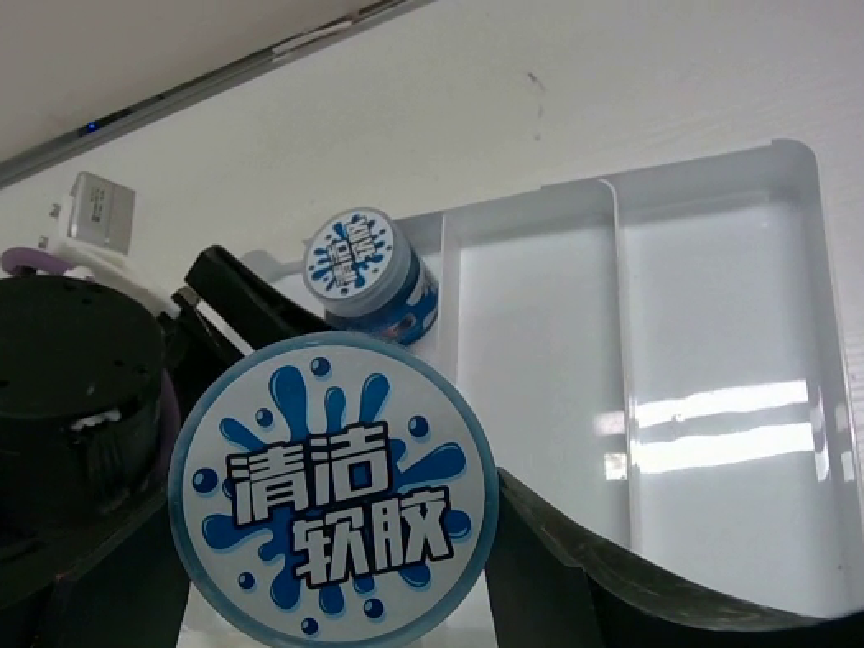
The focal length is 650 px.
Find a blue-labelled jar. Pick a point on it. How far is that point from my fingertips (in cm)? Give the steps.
Where the fingertips would meet: pixel (339, 483), depth ≈ 14.9 cm
Blue-labelled jar: pixel (376, 288), depth ≈ 36.9 cm
Ahead = object depth - fingertip depth = 36.9 - 14.9 = 22.0 cm
Right of the fingertips ≈ 1.3 cm
Down from the fingertips ≈ -8.2 cm
Total distance = sqrt(ahead^2 + right^2 + down^2) = sqrt(22.0^2 + 1.3^2 + (-8.2)^2) = 23.5 cm
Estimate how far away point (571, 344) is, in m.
0.376
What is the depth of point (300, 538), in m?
0.123
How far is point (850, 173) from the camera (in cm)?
34.1
